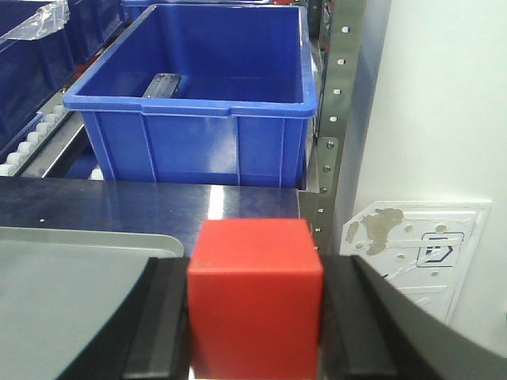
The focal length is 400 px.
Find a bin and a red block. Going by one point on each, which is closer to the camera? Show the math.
Bin: at (231, 126), depth ≈ 55.1 cm
Red block: at (256, 268), depth ≈ 9.0 cm
Compare the depths: 9.0 < 55.1
Answer: red block
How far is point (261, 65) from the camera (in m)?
0.940
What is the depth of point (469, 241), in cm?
89.6
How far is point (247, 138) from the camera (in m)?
0.562
